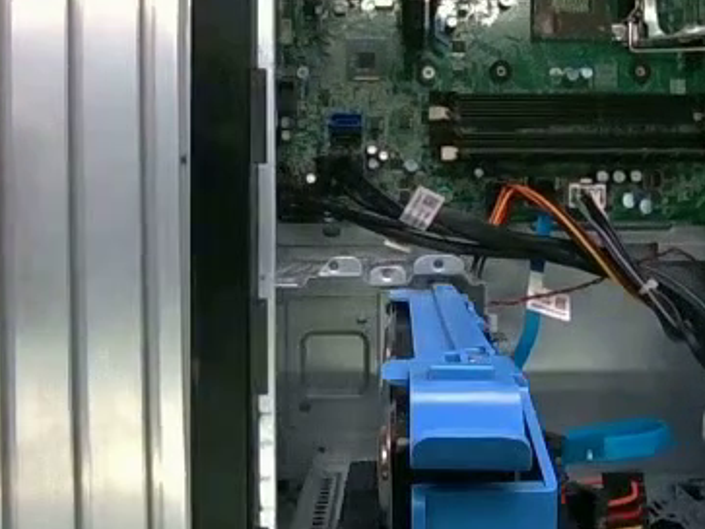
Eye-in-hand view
Question: Depth estimate for point (700, 39), please.
Answer: 38.7 centimetres

Question: From the camera's point of view, is the bright blue carrier at pixel (465, 473) or point (620, 384) farther away?
Answer: point (620, 384)

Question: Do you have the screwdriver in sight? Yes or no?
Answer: no

Question: Depth check: is point (529, 502) in front of point (591, 37) from the camera's point of view? Yes or no?
Answer: yes

